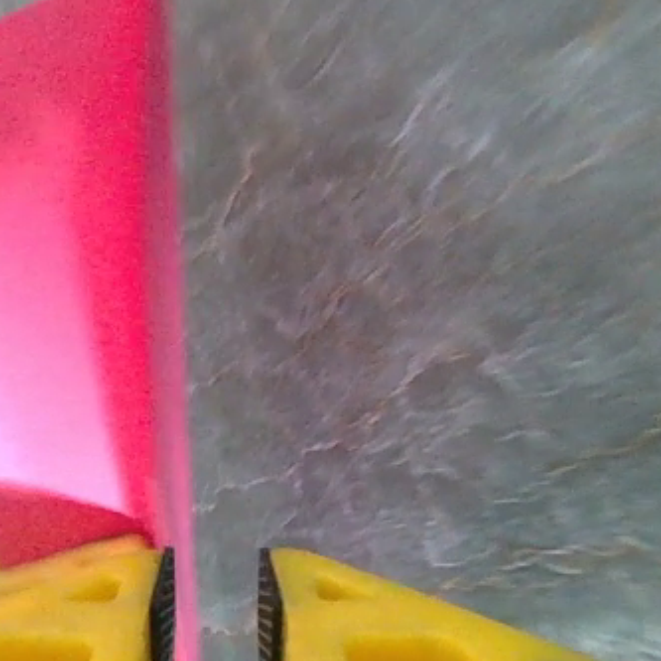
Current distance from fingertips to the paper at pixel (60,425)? 6.3 cm
